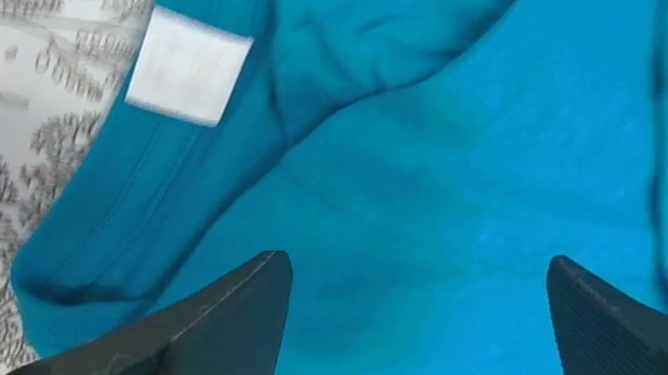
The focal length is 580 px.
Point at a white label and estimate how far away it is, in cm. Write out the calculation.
Pixel: (188, 64)
Endpoints: (171, 115), (203, 24)
Apparent size = √((203 − 171)² + (115 − 24)²) = 96 px
Physical size ≈ 2.6 cm
Distance from the camera = focal length × physical size / apparent size = 580 × 2.6 / 96 = 15.7 cm
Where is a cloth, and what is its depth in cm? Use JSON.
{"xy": [541, 49], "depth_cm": 17.2}
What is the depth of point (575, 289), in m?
0.125
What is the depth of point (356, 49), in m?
0.155
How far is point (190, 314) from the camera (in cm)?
9.9
